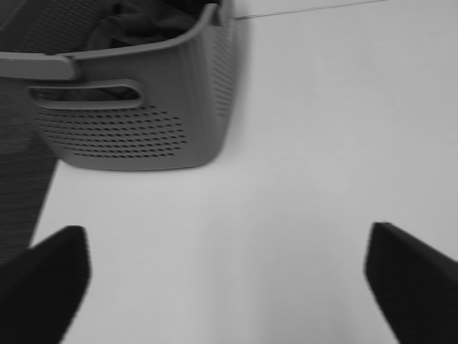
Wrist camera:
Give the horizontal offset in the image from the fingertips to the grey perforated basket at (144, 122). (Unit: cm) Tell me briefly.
Maybe 8.7 centimeters left.
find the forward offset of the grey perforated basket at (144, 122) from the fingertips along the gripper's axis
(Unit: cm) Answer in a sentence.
That'd be 27.5 centimeters.
